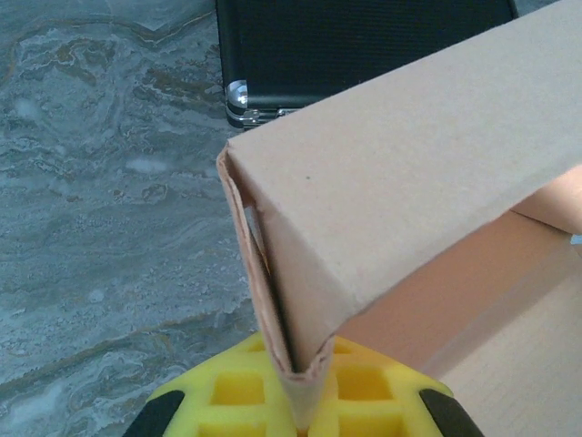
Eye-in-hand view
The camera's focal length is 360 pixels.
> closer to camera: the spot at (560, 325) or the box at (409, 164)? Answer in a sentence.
Weighing the spot at (560, 325) against the box at (409, 164) for camera distance, the nearer is the box at (409, 164).
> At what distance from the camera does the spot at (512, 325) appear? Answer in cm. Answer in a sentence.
In camera coordinates, the spot at (512, 325) has a depth of 16 centimeters.
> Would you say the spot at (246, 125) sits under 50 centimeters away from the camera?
yes
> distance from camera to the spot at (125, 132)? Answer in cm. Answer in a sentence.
The spot at (125, 132) appears at a camera distance of 31 centimeters.
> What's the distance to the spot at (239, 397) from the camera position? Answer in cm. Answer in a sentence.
The range from the camera to the spot at (239, 397) is 7 centimeters.
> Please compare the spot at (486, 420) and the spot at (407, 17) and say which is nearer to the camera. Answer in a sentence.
Weighing the spot at (486, 420) against the spot at (407, 17) for camera distance, the nearer is the spot at (486, 420).
